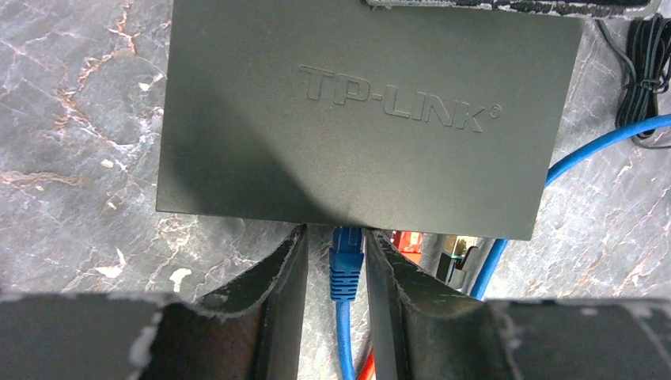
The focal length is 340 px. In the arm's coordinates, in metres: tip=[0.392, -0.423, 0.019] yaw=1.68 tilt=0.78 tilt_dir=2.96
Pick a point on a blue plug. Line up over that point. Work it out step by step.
Blue plug: at (346, 265)
Spot straight below the gripper: (336, 233)
Error right in the picture ≈ 0.001 m
Error up in the picture ≈ -0.010 m
Picture right, in the arm's axes = (cos(yaw), sin(yaw)) = (cos(1.68), sin(1.68)) = (-0.109, 0.994)
Picture up, in the arm's axes = (-sin(yaw), cos(yaw)) = (-0.994, -0.109)
Move = error right × picture right + error up × picture up = 0.001 × (-0.109, 0.994) + (-0.010) × (-0.994, -0.109) = (0.010, 0.002) m
Goal = tip + move = (0.392, -0.423) + (0.010, 0.002) = (0.402, -0.421) m
Length of the move = √(0.010² + 0.002²) = 0.010 m
Lined up to begin with (within 0.02 m)? 0.010 < 0.02, so yes
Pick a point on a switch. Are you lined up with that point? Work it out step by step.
Switch: at (364, 119)
Spot straight below the gripper: (336, 233)
Error right in the picture ≈ 0.004 m
Error up in the picture ≈ 0.048 m
Picture right, in the arm's axes = (cos(yaw), sin(yaw)) = (cos(1.68), sin(1.68)) = (-0.109, 0.994)
Picture up, in the arm's axes = (-sin(yaw), cos(yaw)) = (-0.994, -0.109)
Move = error right × picture right + error up × picture up = 0.004 × (-0.109, 0.994) + 0.048 × (-0.994, -0.109) = (-0.048, -0.001) m
Goal = tip + move = (0.392, -0.423) + (-0.048, -0.001) = (0.344, -0.424) m
Length of the move = √((-0.048)² + (-0.001)²) = 0.048 m
Lined up (within 0.02 m)? 0.048 ≥ 0.02, so no
